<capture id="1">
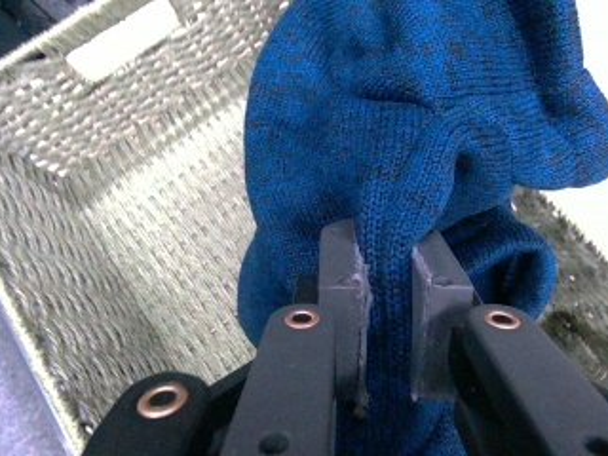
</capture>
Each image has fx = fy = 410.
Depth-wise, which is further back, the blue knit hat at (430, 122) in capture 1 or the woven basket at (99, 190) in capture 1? woven basket
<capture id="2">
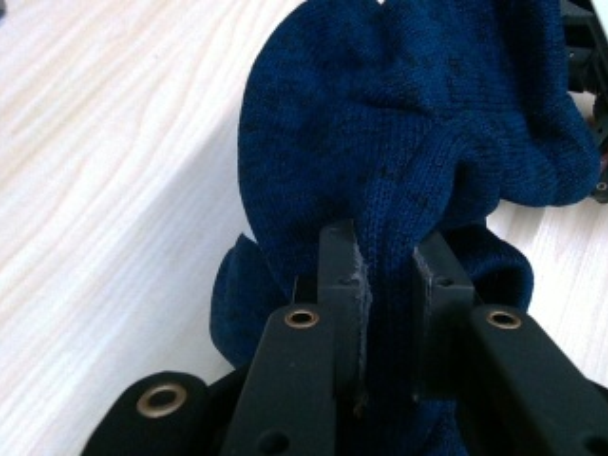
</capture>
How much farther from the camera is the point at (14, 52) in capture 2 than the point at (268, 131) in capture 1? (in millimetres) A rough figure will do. 170
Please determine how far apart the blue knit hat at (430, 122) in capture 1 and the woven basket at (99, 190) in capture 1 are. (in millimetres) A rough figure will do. 347
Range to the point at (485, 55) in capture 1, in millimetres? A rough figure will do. 103
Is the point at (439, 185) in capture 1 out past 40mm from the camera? yep
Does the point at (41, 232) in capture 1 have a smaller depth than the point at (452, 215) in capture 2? nope
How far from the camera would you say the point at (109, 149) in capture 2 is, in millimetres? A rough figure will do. 280
